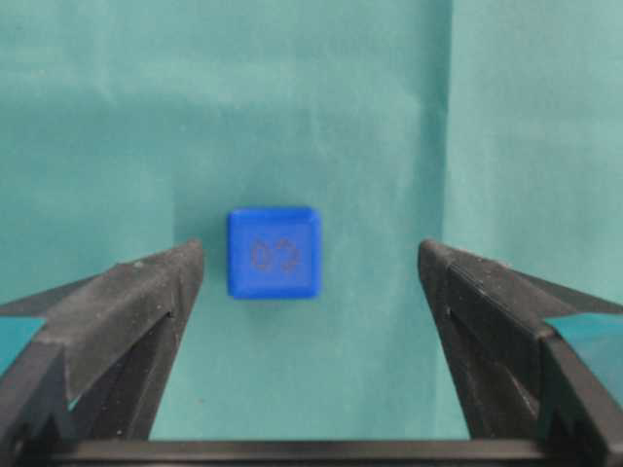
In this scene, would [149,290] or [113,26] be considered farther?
[113,26]

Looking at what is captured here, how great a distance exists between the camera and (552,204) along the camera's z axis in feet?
1.05

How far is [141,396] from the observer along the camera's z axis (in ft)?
0.42

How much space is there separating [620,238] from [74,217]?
27.8 centimetres

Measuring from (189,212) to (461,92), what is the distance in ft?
0.49

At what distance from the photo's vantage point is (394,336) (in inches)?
12.37

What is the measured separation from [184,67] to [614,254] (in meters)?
0.24

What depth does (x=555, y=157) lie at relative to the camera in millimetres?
318

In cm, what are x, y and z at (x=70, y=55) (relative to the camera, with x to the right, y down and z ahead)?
(-11.2, -8.5, 30.1)

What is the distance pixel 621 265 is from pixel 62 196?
28.7 cm

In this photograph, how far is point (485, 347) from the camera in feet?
0.43

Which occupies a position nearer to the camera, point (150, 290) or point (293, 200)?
point (150, 290)

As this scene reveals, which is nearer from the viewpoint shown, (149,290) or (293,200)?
(149,290)

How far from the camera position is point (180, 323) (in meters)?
0.15

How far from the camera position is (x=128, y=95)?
30.4 centimetres

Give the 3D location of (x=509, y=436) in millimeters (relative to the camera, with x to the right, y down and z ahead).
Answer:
(41, 41, 122)

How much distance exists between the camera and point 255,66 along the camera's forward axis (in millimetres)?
307

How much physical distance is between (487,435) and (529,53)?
0.24 meters

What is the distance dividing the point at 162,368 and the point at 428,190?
20.8 centimetres

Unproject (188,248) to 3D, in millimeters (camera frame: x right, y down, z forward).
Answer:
(-28, 5, 154)

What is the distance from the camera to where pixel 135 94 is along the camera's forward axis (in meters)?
0.30
